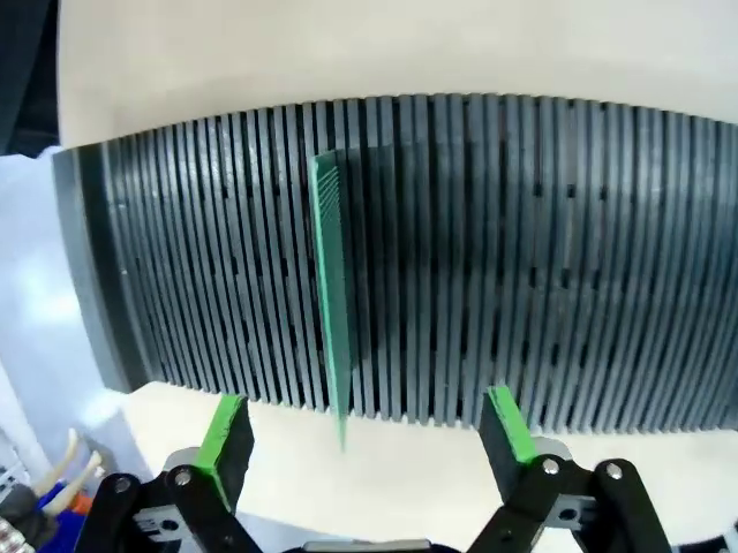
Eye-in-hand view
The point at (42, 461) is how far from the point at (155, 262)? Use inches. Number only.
121.9

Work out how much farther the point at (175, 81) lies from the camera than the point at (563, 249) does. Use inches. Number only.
1.6

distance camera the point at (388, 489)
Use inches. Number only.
10.9

